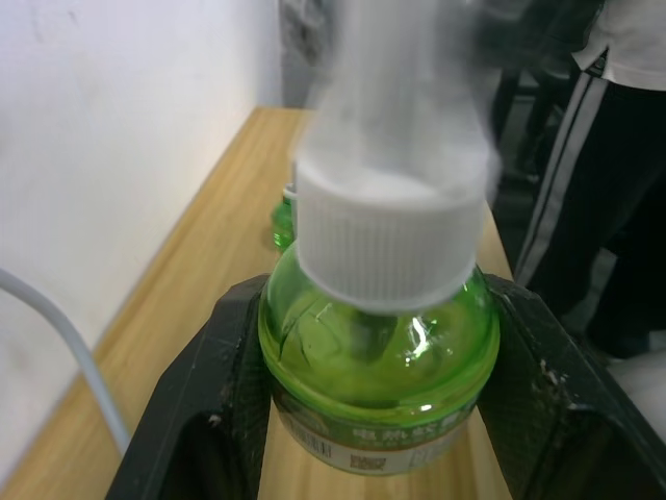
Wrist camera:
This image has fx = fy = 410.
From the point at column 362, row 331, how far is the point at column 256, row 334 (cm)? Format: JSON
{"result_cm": 2}
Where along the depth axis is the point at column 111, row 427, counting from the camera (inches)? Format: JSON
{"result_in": 9}
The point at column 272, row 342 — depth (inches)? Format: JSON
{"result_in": 3}
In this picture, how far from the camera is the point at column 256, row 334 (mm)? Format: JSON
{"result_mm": 71}
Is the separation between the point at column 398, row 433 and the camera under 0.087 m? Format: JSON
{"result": true}
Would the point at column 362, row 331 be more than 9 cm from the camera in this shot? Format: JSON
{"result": false}
